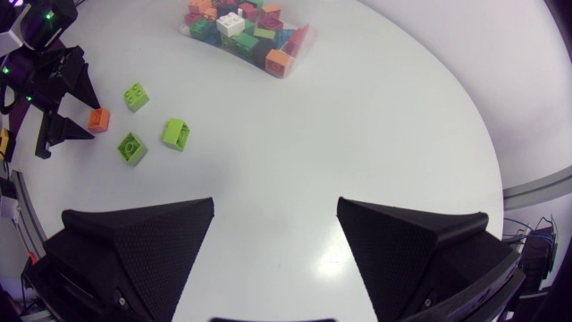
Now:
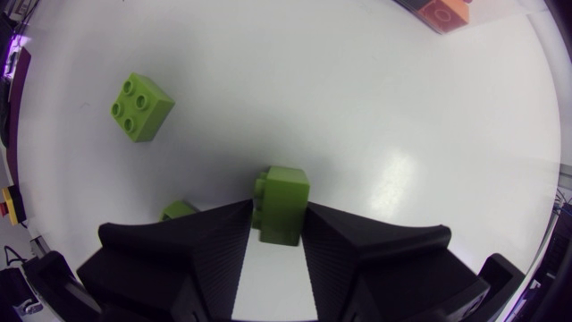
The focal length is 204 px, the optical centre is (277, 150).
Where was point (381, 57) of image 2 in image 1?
[234, 90]
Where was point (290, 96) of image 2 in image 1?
[191, 102]
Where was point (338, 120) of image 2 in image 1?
[206, 113]
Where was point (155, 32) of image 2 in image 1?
[151, 70]
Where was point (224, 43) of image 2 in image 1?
[175, 81]
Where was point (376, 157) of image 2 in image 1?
[220, 129]
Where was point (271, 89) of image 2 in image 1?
[185, 99]
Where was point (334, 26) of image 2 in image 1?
[217, 78]
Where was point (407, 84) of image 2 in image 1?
[244, 101]
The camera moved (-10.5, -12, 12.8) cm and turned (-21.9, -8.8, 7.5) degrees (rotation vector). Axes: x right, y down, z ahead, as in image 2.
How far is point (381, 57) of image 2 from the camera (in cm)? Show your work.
In image 1: (234, 90)
Lens distortion: too large to triangulate
Estimated depth ≈ 10.6 cm
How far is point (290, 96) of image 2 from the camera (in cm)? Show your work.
In image 1: (191, 102)
Lens distortion: too large to triangulate
Estimated depth ≈ 11.1 cm
